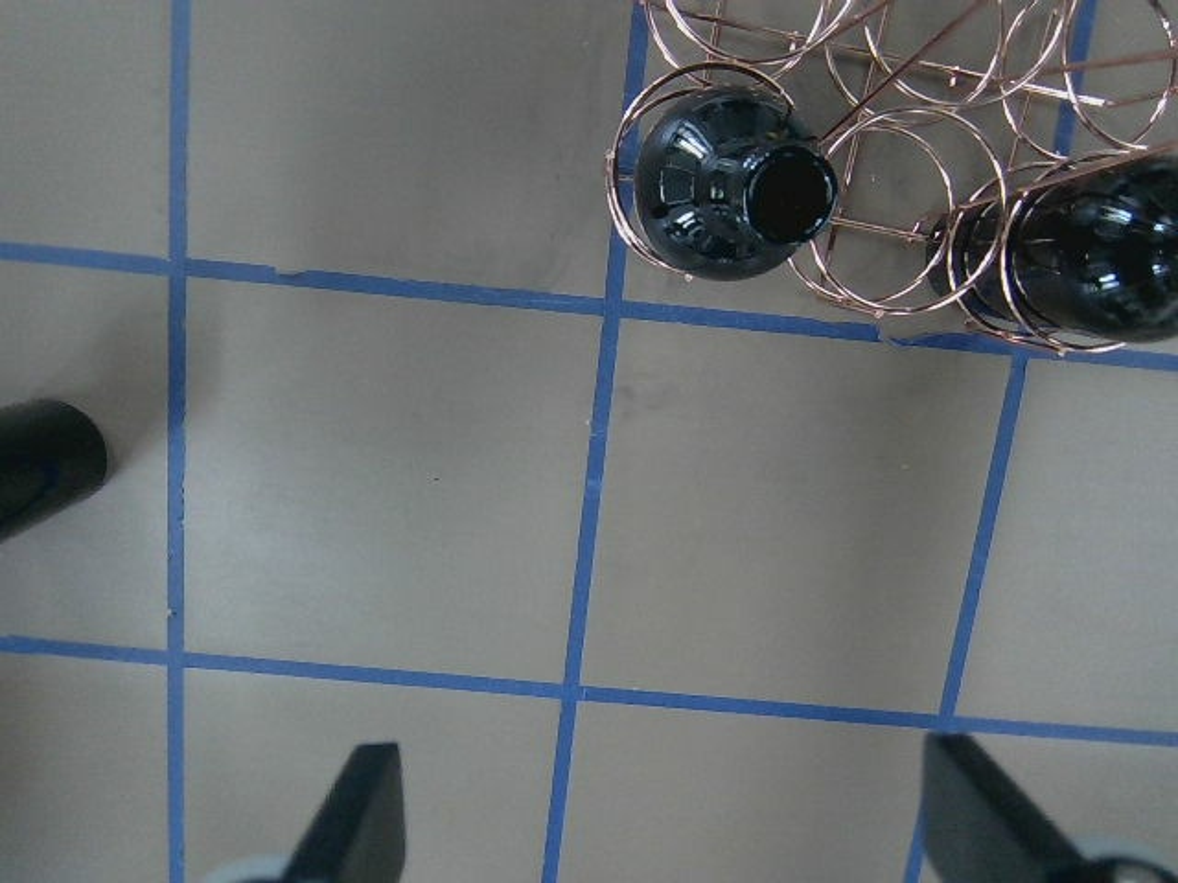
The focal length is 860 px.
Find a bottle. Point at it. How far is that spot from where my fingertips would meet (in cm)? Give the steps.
Where the fingertips would meet: at (655, 749), depth ≈ 16.0 cm
Bottle: at (733, 184), depth ≈ 23.9 cm
Forward = object depth - fingertip depth = 23.9 - 16.0 = 7.9 cm
Right of the fingertips ≈ 2.8 cm
Down from the fingertips ≈ -12.9 cm
Straight-line distance = sqrt(forward^2 + right^2 + down^2) = sqrt(7.9^2 + 2.8^2 + (-12.9)^2) = 15.4 cm
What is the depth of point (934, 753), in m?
0.142
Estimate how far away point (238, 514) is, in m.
0.510
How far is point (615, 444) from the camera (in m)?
0.502
